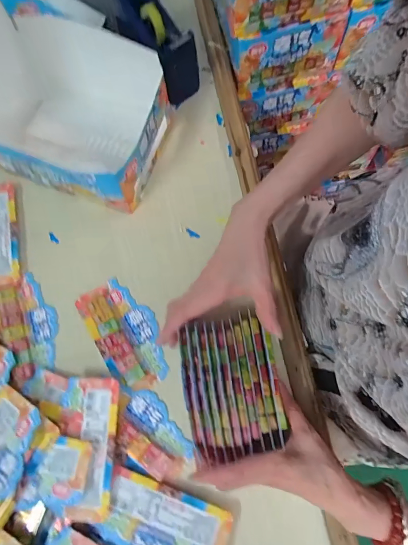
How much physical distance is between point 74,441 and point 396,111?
429 millimetres

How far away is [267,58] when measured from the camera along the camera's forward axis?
0.488 metres

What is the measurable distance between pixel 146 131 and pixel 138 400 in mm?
326

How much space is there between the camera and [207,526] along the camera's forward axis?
1.057ft

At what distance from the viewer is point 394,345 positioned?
231 mm

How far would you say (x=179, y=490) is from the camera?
0.337 metres

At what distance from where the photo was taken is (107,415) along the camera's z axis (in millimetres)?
354

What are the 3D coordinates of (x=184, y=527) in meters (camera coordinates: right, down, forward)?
(-0.020, 0.267, 0.320)

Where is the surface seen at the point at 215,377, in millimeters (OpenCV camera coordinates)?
(12, 117, 350)

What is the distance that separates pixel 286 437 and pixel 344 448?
11.6 centimetres

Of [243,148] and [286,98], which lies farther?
[286,98]

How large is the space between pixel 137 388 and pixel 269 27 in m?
0.498

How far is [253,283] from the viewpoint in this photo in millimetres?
319

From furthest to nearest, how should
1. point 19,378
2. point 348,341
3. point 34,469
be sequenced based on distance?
point 19,378
point 34,469
point 348,341

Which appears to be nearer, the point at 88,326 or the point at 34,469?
the point at 34,469

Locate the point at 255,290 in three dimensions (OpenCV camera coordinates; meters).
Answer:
(0.051, 0.019, 0.319)

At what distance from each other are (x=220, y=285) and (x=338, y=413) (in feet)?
0.696

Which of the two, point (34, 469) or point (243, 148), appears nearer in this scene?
point (34, 469)

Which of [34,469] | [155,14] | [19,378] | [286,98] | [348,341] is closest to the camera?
[348,341]

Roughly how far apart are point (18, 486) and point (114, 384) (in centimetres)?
14.2

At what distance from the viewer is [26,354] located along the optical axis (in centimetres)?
39.5

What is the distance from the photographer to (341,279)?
275 millimetres

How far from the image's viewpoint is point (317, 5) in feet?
1.441
